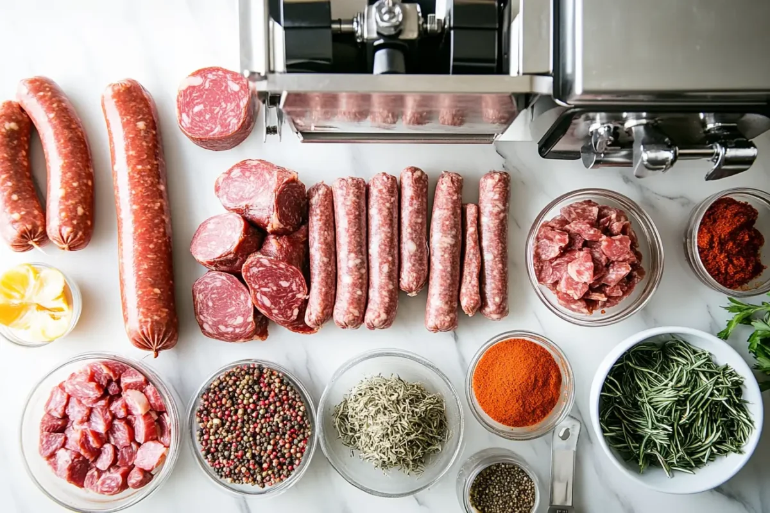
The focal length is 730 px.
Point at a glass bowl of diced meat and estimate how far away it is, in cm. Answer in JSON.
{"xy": [593, 257], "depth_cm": 55.9}
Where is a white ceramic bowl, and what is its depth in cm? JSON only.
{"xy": [720, 463], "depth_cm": 56.7}
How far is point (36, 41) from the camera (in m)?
0.596
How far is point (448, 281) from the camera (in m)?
0.563
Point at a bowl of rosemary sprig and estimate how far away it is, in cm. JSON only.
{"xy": [676, 409], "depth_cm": 56.4}
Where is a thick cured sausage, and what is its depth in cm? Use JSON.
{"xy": [141, 217], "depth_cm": 56.1}
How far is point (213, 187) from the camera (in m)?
0.599
